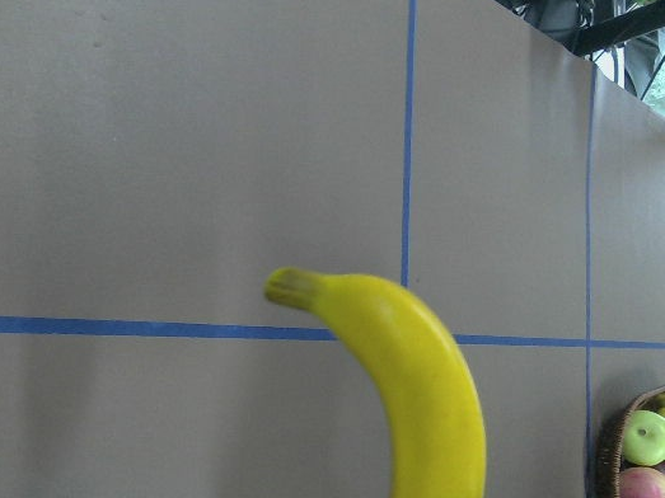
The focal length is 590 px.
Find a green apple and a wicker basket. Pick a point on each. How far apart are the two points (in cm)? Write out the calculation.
Green apple: at (644, 440), depth ~ 79.4 cm
Wicker basket: at (609, 444), depth ~ 79.8 cm
Gap in the image plane ~ 4.5 cm
Depth gap = 79.8 - 79.4 = 0.4 cm
Distance = sqrt(gap in the image plane**2 + depth gap**2) = sqrt(4.5**2 + 0.4**2) = 4.5 cm
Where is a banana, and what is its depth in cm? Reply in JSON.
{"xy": [415, 363], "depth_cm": 24.4}
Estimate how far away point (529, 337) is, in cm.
71.8
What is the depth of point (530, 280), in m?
0.724
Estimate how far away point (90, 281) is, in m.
0.386
